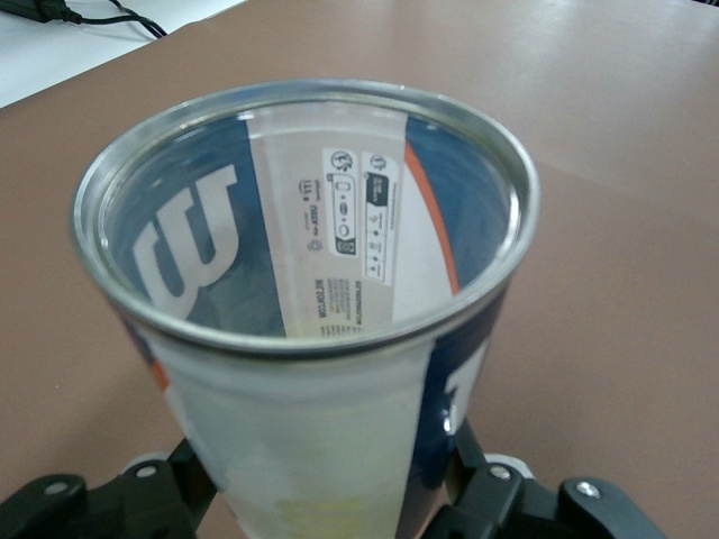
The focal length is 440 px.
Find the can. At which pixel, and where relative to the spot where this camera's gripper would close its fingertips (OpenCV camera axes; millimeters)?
[303,292], offset (-15, -55, 20)

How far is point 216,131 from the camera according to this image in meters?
0.14

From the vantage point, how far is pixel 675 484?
0.25m

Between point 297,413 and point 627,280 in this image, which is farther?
point 627,280

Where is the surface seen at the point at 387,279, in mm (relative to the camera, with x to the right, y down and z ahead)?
(10, 2, 177)

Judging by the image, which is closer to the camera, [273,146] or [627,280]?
[273,146]

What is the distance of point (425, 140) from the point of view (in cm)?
14.1

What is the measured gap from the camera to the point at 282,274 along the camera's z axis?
17.7 cm

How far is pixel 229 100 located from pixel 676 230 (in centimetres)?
43.0

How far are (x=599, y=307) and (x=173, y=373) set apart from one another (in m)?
0.33

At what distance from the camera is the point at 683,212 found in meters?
0.42

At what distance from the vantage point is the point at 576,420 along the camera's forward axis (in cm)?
27.2

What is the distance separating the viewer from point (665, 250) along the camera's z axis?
38.5 cm

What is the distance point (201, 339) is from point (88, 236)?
0.04m

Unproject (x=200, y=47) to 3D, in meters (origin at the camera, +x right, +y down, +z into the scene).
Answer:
(-0.205, -0.286, 0.545)

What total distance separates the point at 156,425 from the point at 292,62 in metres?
0.46

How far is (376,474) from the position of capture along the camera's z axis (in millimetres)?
102

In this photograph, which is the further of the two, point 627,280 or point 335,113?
point 627,280
